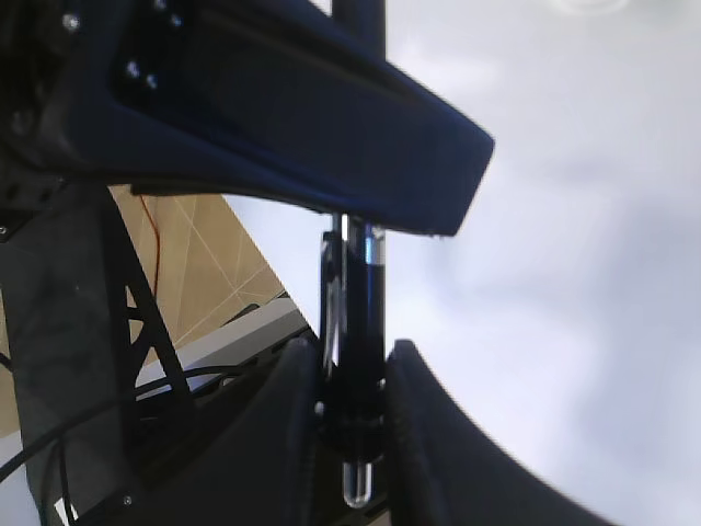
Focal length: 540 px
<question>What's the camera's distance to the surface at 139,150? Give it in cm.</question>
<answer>7.4 cm, roughly.</answer>
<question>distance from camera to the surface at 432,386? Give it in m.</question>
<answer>It's 0.094 m away.</answer>
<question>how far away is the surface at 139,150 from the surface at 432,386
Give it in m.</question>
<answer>Roughly 0.061 m.</answer>
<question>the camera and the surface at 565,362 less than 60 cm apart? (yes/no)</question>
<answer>Yes</answer>
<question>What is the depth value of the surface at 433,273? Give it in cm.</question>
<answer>Depth: 36.4 cm.</answer>
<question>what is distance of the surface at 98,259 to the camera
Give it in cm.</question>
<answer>Estimated at 46.0 cm.</answer>
